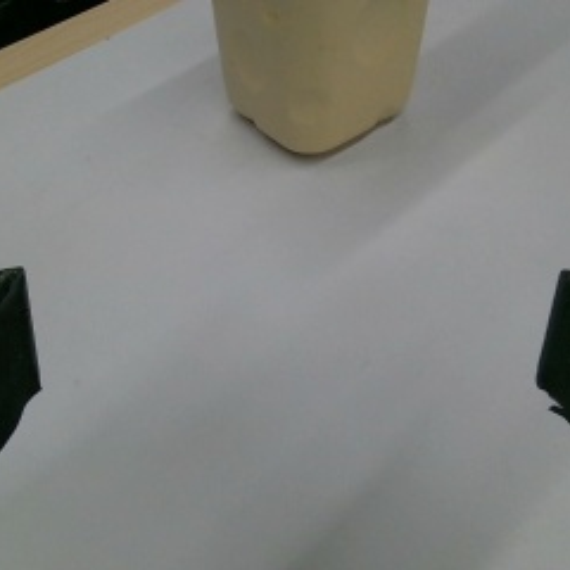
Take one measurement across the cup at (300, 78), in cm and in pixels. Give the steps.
True span: about 9.7 cm
Opposite edges: (224, 78), (414, 78)
Span in the image = 414 - 224 = 190 px
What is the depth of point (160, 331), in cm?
21.2
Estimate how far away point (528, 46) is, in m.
0.315
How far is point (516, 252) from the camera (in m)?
0.221
